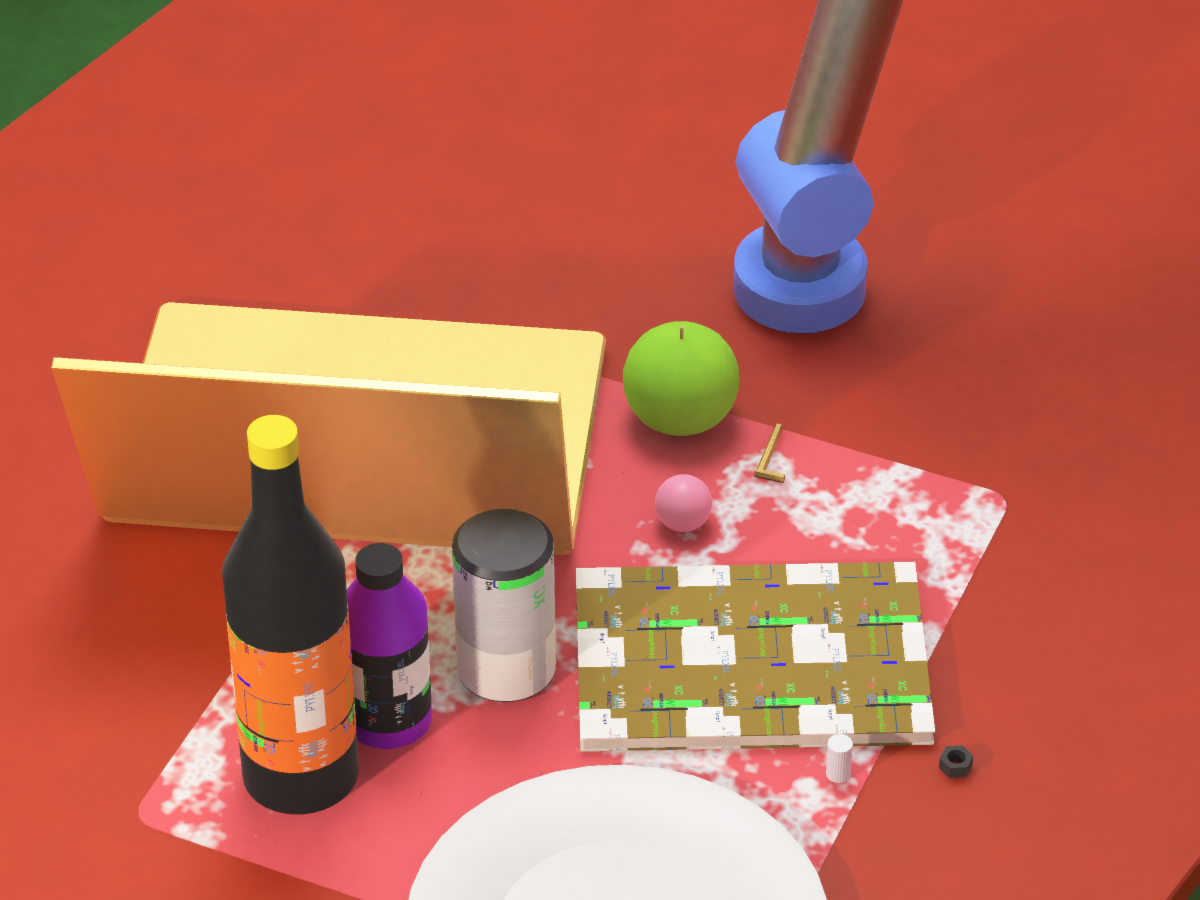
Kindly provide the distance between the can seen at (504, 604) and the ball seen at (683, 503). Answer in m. About 0.21 m
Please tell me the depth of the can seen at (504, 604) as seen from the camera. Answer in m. About 2.48 m
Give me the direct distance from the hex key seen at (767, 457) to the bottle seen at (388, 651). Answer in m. About 0.38 m
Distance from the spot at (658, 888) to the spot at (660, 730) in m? About 0.13 m
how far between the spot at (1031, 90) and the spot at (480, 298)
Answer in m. About 0.50 m
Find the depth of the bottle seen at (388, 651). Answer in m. About 2.45 m
